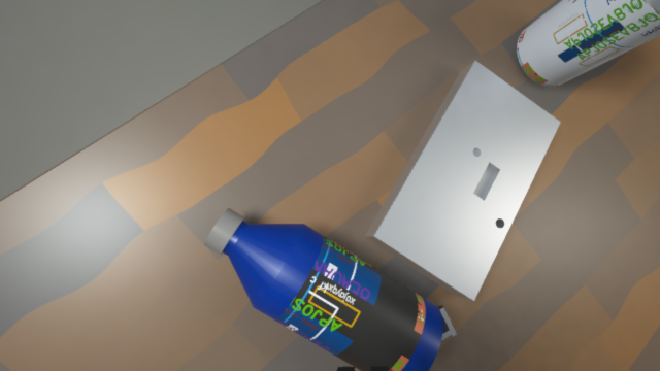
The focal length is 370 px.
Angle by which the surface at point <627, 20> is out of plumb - 0 deg
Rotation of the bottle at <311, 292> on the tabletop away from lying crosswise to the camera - 31 deg
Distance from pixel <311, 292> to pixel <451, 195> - 0.14 metres
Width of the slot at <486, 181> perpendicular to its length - 0.01 metres
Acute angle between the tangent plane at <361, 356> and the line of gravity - 48 deg
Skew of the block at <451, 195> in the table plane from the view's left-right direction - 58 deg
